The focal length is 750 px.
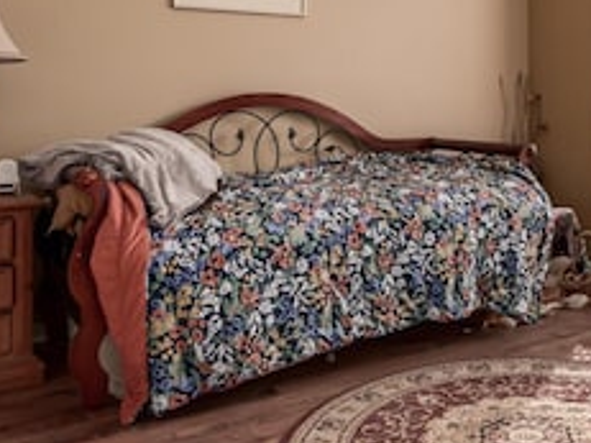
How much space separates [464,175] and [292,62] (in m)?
1.06

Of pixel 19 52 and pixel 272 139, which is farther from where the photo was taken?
pixel 272 139

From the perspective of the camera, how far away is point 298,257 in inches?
105

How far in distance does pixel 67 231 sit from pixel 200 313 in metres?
0.61

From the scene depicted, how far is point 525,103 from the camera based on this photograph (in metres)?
4.20

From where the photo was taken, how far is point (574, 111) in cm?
386

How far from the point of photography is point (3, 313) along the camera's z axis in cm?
285

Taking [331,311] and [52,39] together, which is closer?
[331,311]

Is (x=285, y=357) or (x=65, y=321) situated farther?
(x=65, y=321)

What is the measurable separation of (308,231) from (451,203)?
0.64m

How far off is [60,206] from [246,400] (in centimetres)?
87

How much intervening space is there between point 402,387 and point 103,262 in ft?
3.37

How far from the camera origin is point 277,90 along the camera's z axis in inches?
147

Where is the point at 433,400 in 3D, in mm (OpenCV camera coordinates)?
(460, 577, 2485)

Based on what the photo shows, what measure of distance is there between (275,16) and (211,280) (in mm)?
1624

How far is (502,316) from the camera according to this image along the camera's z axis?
3.20 meters

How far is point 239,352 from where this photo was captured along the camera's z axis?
8.56 feet

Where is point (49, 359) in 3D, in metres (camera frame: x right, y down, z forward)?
(-0.85, 0.48, 3.22)

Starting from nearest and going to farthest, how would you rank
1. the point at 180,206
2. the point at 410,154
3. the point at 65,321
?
the point at 180,206
the point at 65,321
the point at 410,154

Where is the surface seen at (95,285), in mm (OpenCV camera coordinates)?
(-557, 174, 2545)

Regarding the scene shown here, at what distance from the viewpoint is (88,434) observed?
2.51 m

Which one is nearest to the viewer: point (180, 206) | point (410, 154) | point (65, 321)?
point (180, 206)

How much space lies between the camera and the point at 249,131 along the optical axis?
3703mm
